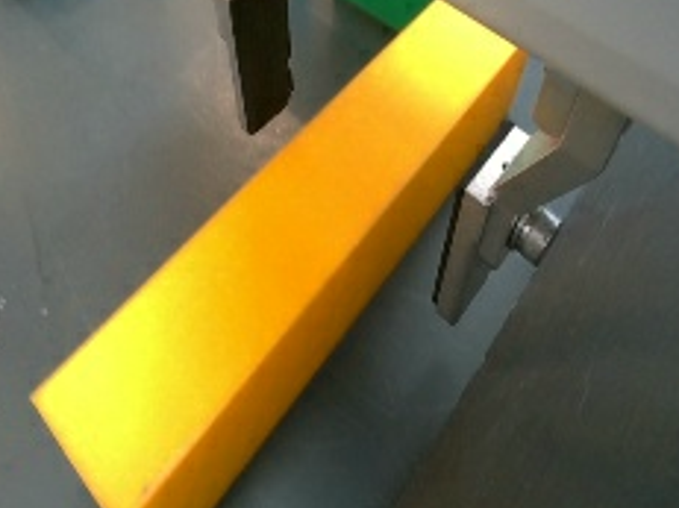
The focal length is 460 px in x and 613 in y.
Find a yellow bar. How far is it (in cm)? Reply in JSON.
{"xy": [160, 412], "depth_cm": 11.1}
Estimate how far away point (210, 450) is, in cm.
11.6
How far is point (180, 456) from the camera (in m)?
0.107
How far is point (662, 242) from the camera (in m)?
0.132
